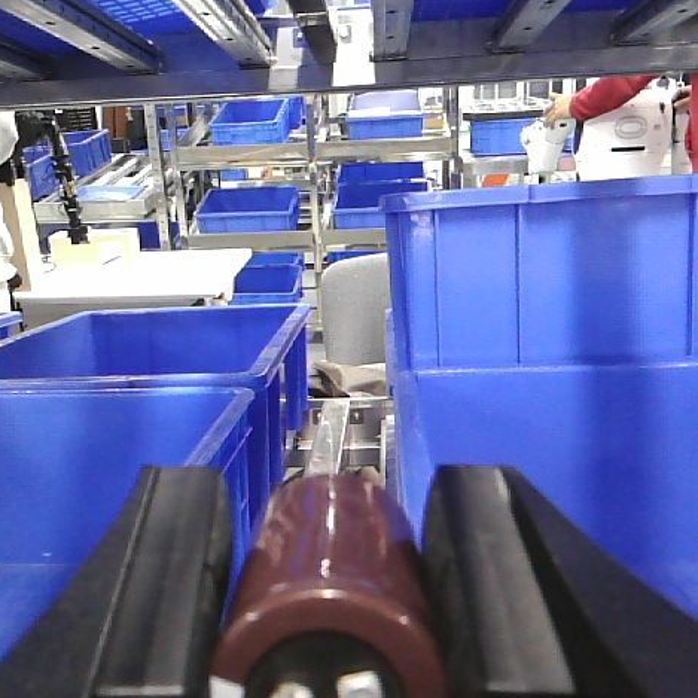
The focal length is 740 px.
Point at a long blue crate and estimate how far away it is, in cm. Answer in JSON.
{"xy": [658, 267], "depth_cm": 55.4}
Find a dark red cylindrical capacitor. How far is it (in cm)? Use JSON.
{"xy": [331, 609], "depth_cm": 9.1}
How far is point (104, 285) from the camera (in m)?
1.748
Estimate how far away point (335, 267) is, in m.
1.501
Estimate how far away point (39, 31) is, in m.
0.775
